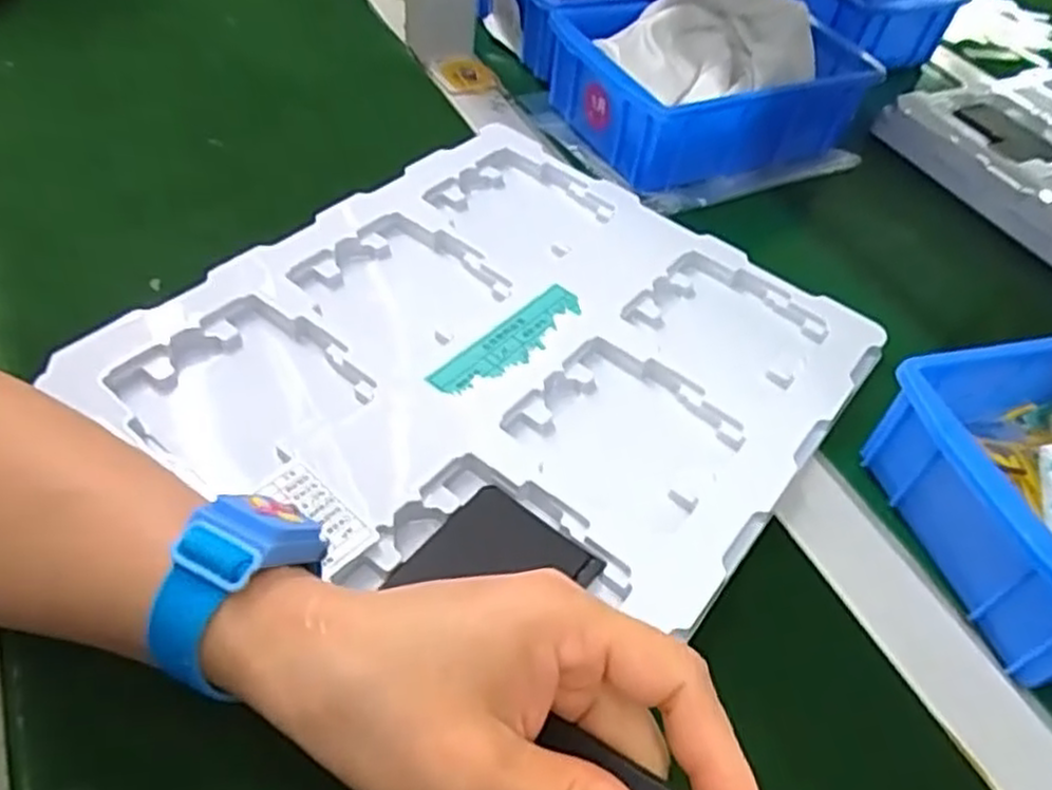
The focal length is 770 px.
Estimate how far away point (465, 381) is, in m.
0.367
